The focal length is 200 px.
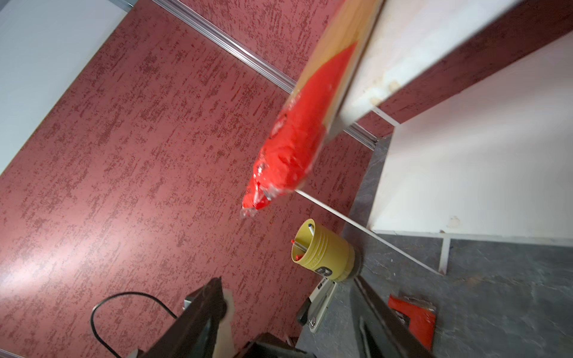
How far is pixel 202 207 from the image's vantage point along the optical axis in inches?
25.38

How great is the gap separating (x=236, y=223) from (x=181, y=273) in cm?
20.9

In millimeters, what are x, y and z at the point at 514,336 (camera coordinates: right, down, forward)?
(279, 184, 244)

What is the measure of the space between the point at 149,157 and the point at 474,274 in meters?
0.795

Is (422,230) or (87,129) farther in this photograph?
(87,129)

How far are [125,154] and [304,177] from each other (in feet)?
2.284

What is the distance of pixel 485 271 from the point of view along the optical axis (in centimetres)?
29.7

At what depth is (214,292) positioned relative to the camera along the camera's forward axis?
0.278 feet

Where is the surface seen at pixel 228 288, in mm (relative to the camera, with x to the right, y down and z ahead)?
(-174, 340, 639)

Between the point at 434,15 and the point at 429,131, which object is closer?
the point at 434,15

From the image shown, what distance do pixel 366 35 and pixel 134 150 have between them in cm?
69.6

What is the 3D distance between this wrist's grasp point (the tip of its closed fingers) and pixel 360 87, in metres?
0.111

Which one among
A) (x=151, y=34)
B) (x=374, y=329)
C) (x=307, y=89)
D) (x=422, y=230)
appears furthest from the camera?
(x=151, y=34)

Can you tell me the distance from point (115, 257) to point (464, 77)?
979mm

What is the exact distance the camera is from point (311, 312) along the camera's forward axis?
21.84 inches

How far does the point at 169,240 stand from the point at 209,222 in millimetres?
123

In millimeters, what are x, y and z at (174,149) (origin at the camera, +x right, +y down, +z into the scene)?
(-346, -73, 641)

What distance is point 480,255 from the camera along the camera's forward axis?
310 millimetres

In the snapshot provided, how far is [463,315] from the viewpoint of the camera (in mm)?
294

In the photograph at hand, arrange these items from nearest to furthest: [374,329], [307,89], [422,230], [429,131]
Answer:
[374,329]
[307,89]
[422,230]
[429,131]

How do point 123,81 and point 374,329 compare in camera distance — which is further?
point 123,81

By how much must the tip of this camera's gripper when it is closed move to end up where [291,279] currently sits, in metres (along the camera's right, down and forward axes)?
(0.030, 0.289, 0.594)

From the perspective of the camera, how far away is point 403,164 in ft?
1.031

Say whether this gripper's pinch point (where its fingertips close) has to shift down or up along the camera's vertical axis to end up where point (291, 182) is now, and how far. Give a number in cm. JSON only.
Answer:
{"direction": "up", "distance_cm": 4.6}

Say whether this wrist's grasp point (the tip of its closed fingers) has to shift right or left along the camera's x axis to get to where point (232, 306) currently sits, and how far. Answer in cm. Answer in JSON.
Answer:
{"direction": "left", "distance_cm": 5.7}

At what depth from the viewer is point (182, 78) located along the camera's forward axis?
0.667 metres

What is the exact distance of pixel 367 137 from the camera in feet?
2.587
